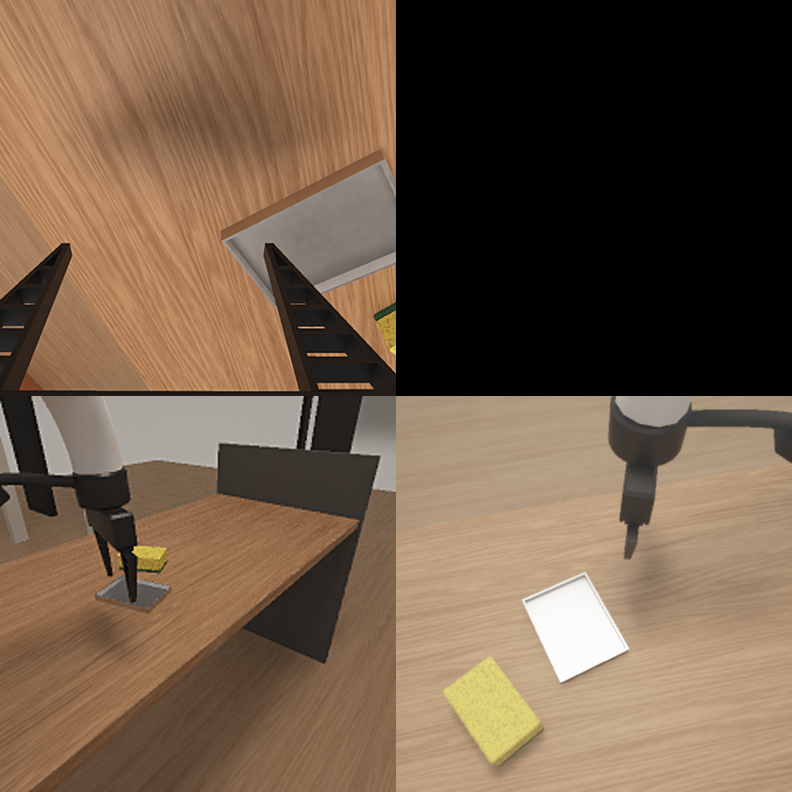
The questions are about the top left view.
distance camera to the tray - 0.28 metres
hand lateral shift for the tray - Right: 0.12 metres
